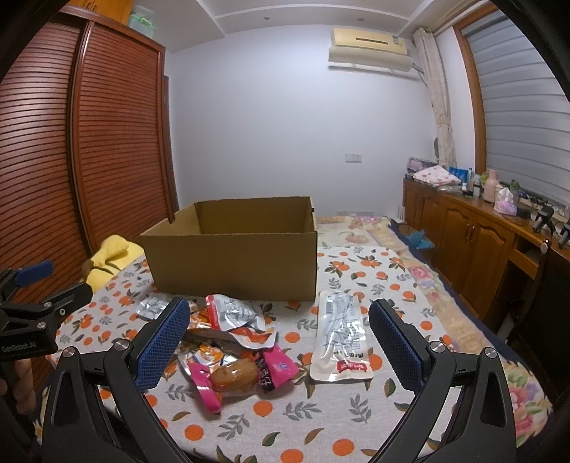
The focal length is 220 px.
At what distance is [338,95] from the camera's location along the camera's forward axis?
1.785 meters

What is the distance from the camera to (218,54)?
5.511 feet

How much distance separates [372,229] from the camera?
4.380 ft

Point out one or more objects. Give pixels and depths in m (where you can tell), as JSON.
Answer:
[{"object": "long white pouch", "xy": [340, 337], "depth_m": 0.252}, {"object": "brown snack", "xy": [233, 378], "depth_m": 0.186}, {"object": "wooden cabinet", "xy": [474, 235]}]

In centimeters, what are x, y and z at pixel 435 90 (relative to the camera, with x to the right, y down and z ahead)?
(147.0, -137.0, 131.0)

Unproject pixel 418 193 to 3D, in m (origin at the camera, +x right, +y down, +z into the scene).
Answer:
(1.309, -0.408, 1.732)

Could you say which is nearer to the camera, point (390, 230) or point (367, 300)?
point (367, 300)

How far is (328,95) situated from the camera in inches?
70.77

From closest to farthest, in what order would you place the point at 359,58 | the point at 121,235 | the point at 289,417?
the point at 289,417, the point at 121,235, the point at 359,58

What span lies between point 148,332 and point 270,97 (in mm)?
2278

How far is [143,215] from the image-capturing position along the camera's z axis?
1073mm

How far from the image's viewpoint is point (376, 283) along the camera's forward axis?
376 millimetres

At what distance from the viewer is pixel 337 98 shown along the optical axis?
1.800 meters

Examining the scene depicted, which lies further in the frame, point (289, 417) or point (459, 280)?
point (459, 280)

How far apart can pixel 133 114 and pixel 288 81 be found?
153.5 centimetres

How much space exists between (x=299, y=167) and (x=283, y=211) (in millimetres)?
1716

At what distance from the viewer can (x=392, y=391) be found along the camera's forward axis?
0.176 meters

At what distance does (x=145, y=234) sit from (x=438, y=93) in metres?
2.379
